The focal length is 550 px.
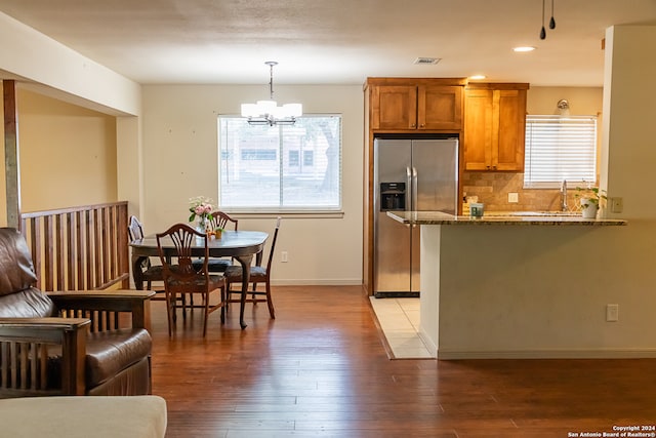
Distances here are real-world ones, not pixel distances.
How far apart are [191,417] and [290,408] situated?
21.2 inches

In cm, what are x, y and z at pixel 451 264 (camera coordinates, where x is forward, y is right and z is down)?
(392, 87, 32)

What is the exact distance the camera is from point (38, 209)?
21.0 ft

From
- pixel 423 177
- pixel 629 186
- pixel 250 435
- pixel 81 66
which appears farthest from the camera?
pixel 423 177

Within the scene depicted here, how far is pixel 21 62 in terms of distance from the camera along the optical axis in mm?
3768

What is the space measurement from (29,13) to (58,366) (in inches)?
91.6

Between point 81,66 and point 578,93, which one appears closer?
point 81,66

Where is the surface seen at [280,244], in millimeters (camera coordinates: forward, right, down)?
(6645, -571, 307)

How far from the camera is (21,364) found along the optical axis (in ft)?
8.39

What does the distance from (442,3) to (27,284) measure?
294cm

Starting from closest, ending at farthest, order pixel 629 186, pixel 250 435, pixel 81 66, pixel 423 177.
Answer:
1. pixel 250 435
2. pixel 629 186
3. pixel 81 66
4. pixel 423 177

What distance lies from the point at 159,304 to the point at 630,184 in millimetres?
4429

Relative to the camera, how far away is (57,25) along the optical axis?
3840 mm

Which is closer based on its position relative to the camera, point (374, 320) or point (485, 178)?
point (374, 320)

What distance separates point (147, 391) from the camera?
120 inches

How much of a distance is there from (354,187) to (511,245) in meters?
2.89

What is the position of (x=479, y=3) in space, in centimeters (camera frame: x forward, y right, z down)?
(337, 92, -131)

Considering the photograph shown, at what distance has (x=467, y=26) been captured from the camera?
12.8 ft

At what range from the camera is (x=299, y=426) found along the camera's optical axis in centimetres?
287

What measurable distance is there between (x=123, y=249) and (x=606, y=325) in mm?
4960

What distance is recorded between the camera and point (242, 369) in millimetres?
3730

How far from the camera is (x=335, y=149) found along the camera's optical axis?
6.58 m
